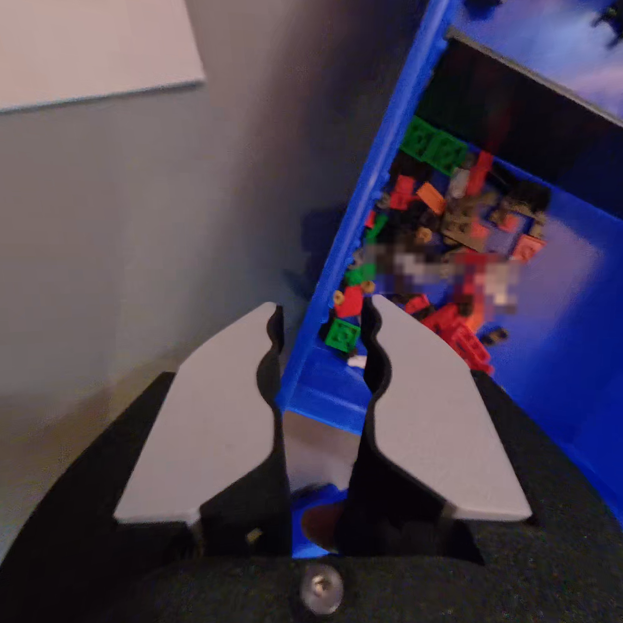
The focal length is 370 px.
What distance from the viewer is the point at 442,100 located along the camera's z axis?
0.15m

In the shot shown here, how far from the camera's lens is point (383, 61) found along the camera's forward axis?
17.8 centimetres

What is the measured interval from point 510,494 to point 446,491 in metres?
0.01

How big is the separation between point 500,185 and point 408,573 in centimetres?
19.2

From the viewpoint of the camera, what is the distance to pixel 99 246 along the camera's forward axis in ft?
0.57

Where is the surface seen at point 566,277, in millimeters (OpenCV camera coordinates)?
(147, -19, 207)

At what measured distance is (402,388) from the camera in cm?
8.6

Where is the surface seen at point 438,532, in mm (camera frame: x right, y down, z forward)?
(22, 38, 60)

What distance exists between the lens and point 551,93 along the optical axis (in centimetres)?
11.9

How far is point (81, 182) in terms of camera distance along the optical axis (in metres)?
0.17

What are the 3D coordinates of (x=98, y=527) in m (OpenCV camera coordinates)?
(-0.034, 0.036, 0.060)

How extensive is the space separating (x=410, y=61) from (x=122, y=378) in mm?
185

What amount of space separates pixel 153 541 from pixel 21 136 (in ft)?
0.55

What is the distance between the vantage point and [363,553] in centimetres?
11.9

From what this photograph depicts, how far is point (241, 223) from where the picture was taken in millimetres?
186

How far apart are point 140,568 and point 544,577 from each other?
60 millimetres

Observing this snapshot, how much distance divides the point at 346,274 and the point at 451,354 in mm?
110

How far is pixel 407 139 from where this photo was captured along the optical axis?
184 mm
